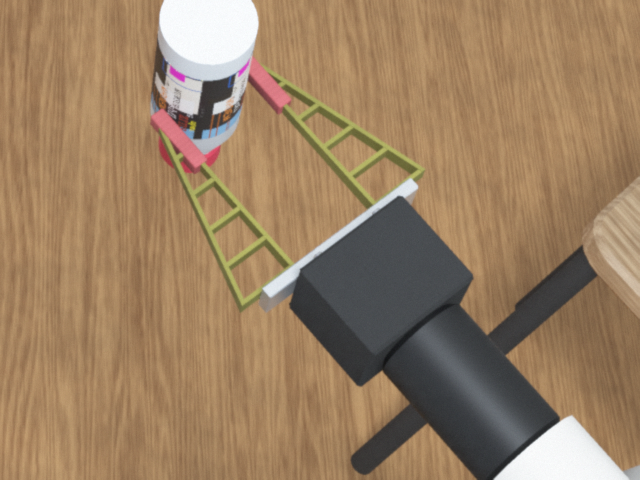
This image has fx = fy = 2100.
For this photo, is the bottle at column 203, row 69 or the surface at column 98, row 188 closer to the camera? bottle at column 203, row 69
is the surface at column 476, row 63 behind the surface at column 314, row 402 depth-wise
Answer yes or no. yes
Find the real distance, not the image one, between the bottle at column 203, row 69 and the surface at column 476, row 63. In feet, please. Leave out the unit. 6.4
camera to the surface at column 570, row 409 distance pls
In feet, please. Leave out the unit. 8.3
